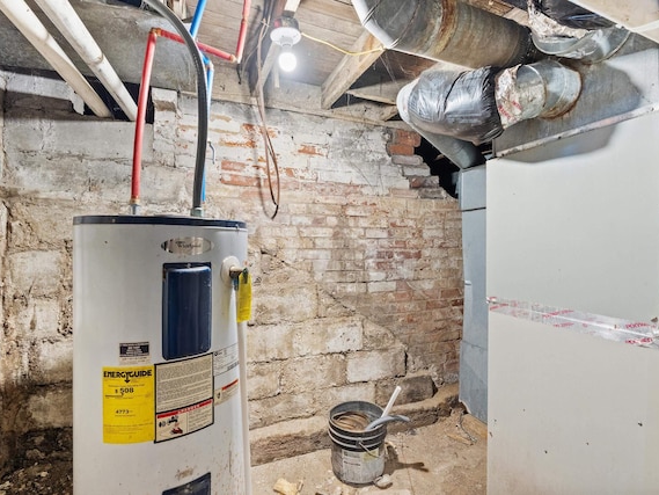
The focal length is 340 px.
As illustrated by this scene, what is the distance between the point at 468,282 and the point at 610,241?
4.58 ft

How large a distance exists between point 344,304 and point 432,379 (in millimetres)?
950

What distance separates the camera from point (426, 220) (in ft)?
8.41

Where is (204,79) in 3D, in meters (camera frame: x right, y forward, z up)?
(-0.41, 1.11, 0.55)

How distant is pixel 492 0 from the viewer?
131 cm

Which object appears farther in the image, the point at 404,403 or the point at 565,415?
the point at 404,403

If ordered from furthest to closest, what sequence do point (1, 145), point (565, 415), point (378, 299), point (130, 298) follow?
point (378, 299) > point (1, 145) > point (565, 415) > point (130, 298)

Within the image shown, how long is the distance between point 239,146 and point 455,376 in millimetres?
2335

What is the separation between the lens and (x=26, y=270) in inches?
69.0

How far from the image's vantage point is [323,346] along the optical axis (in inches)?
90.1

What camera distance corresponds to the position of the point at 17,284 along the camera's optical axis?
1745 mm

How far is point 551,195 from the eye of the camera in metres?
1.38

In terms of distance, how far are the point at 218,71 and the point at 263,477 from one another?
2.37 meters

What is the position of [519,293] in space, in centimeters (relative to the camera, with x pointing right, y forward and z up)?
(85, 151, -21)

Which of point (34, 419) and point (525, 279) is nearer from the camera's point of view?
point (525, 279)

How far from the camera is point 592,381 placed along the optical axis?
48.6 inches

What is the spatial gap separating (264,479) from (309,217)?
61.4 inches

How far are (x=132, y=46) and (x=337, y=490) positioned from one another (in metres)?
2.42

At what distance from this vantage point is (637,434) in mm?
1105

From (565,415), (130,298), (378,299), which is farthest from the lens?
(378,299)

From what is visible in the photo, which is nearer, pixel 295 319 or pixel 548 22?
pixel 548 22

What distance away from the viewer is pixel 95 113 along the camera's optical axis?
6.14 ft

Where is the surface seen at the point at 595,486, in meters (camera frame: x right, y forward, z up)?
(0.96, 1.22, -0.86)
